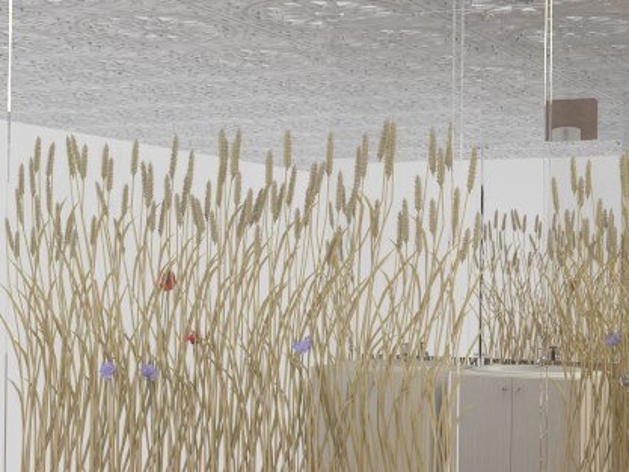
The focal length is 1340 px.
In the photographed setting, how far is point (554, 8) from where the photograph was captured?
5.31 meters

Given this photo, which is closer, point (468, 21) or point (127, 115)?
point (127, 115)

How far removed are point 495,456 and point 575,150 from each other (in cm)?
159

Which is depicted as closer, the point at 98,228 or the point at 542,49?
the point at 98,228

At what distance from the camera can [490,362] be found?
6.69m

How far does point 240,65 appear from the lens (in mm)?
4509

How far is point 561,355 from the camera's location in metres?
5.24

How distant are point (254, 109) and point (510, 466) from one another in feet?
7.89

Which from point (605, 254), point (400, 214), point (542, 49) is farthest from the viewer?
point (542, 49)

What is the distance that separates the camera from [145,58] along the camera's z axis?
469cm

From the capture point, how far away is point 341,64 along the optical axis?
433cm

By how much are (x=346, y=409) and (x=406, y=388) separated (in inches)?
8.8

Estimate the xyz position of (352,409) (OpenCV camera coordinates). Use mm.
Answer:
(121, 556, 4271)

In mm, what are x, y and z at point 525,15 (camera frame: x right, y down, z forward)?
(1054, -1097, 6673)

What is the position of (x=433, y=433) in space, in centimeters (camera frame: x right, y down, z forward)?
(37, 62, 414)

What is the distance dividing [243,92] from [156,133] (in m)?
0.37

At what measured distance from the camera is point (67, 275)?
4.81 m

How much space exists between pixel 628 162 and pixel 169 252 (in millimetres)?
1825

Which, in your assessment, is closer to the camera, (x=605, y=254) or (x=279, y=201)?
(x=279, y=201)

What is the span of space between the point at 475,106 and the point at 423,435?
2.96 meters

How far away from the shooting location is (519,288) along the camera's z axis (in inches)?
260

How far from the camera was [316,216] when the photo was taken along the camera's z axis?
4355 millimetres

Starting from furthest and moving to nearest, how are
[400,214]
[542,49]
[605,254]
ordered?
[542,49] → [605,254] → [400,214]
